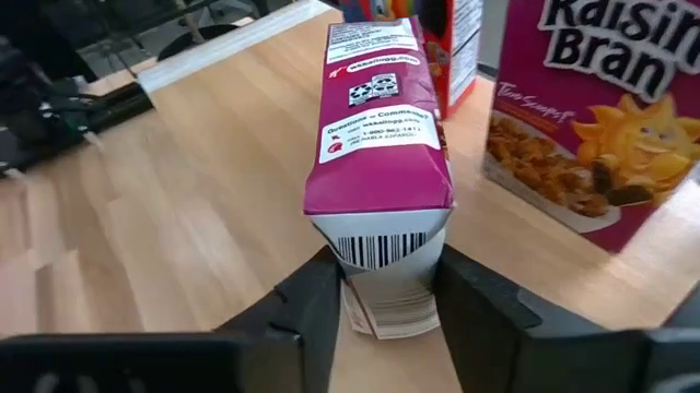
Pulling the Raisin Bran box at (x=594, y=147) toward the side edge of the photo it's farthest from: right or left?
left
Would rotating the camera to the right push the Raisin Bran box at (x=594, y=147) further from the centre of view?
no
